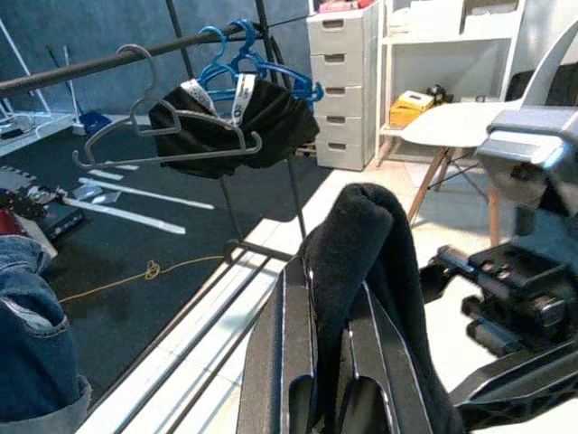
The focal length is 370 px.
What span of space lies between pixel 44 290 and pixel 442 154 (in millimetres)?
1206

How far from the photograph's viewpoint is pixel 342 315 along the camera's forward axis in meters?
0.076

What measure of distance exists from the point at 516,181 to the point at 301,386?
14.7 centimetres

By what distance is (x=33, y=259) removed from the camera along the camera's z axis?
384mm

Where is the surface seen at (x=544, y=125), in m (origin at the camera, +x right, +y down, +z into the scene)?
(0.104, -0.037, 0.149)

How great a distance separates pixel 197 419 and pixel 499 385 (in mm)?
978

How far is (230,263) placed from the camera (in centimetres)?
133.3

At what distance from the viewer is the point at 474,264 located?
7.14 inches

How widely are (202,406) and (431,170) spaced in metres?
1.040

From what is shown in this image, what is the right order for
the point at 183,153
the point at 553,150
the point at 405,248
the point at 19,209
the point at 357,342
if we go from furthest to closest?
the point at 19,209
the point at 183,153
the point at 553,150
the point at 405,248
the point at 357,342

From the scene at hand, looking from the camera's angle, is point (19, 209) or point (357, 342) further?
point (19, 209)

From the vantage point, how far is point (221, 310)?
1.066m

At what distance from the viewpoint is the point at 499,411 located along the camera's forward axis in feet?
0.439

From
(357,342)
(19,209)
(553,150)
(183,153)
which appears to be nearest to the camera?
(357,342)

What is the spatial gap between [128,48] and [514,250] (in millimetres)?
672

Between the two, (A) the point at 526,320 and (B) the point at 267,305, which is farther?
(A) the point at 526,320

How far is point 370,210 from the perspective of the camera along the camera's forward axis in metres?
0.077

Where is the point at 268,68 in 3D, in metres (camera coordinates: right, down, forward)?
(-0.052, -0.339, 0.846)

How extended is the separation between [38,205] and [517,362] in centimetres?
133.7

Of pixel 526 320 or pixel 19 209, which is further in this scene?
pixel 19 209

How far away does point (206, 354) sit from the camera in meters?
1.056

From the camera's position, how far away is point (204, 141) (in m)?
0.782

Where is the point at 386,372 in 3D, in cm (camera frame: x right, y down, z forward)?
(1.7, 2.9, 6.5)
